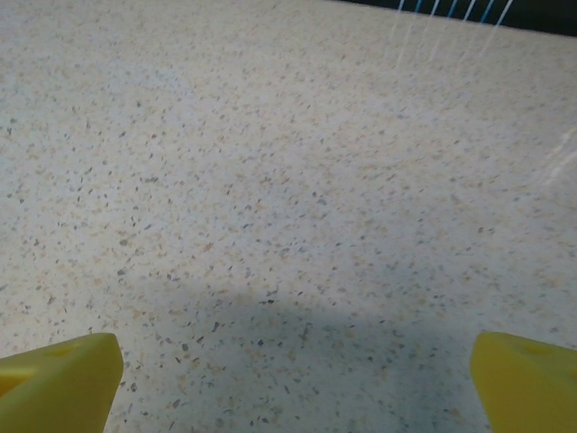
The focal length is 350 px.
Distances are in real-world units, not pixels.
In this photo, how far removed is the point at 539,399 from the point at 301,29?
1.124 feet

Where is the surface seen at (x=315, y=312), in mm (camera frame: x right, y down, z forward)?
(13, 44, 169)

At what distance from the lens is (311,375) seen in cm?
15.2

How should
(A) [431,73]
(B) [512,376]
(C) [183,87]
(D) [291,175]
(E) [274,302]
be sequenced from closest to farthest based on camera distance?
(B) [512,376] → (E) [274,302] → (D) [291,175] → (C) [183,87] → (A) [431,73]

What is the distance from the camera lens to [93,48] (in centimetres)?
28.6

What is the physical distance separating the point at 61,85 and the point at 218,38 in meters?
0.133

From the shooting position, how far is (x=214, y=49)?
11.79 inches

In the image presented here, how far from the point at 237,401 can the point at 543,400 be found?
110 mm

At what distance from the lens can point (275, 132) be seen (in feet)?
0.798

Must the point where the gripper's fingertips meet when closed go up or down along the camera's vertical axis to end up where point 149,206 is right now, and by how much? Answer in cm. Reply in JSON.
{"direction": "up", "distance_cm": 4.2}

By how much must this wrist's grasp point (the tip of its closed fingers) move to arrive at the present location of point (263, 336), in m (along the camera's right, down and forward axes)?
(-0.013, 0.018, 0.067)

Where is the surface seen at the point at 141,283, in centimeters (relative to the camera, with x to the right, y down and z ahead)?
(-7.2, 3.1, 17.0)

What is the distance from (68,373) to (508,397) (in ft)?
0.320

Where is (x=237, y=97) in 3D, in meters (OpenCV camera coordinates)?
(-0.039, -0.091, 0.262)

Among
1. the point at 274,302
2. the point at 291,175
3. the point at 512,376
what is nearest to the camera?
the point at 512,376

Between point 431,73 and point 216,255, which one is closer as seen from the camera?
point 216,255

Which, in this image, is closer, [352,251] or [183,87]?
[352,251]

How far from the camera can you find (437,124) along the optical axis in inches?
10.38

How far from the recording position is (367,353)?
160 mm

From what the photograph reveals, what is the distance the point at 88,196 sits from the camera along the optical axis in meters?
0.198

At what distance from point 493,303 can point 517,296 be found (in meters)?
0.015

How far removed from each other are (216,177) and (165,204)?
0.113 ft

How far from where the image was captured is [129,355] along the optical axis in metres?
0.151

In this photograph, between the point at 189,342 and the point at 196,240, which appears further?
the point at 196,240

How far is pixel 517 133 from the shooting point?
0.266 metres

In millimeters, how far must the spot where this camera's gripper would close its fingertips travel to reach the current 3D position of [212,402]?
72

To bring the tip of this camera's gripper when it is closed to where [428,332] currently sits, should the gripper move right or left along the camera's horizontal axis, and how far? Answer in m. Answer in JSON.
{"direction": "right", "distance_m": 0.065}
